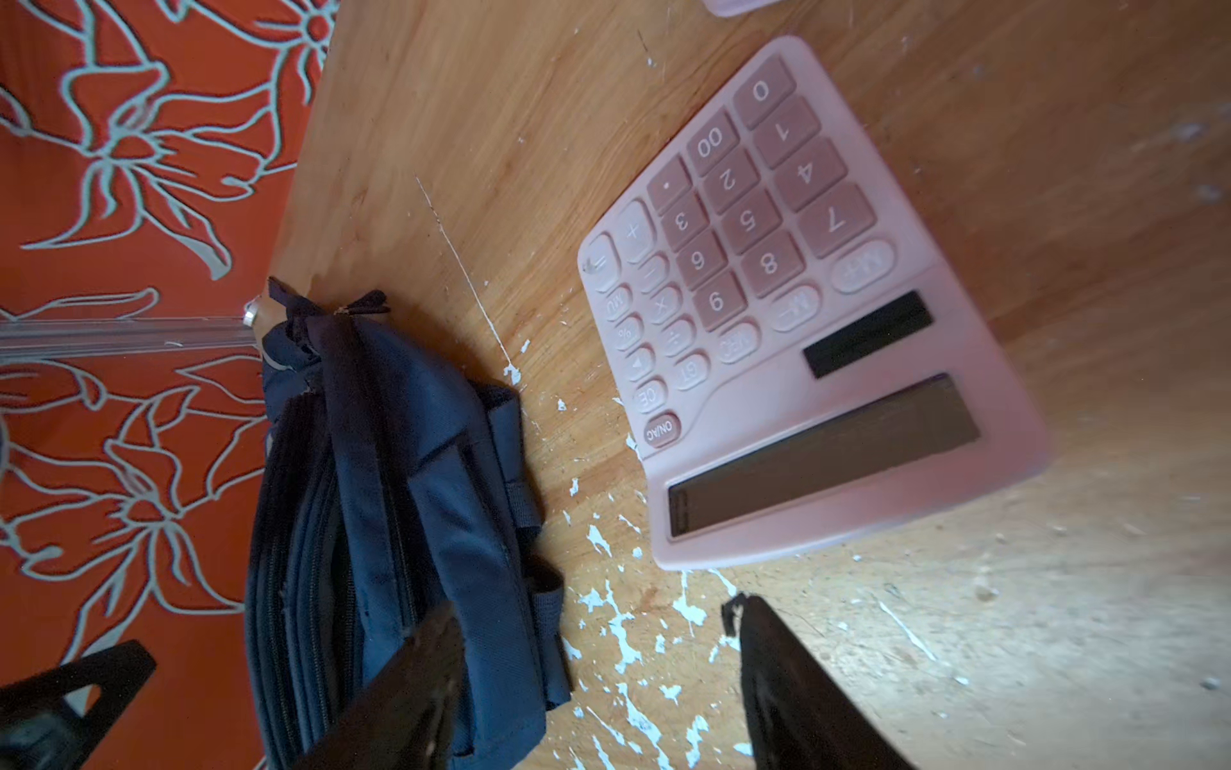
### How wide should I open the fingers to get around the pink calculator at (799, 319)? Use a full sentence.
To grasp the pink calculator at (799, 319), the gripper must open about 11.8 centimetres.

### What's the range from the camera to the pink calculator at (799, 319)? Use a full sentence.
Seen from the camera, the pink calculator at (799, 319) lies at a depth of 13.8 centimetres.

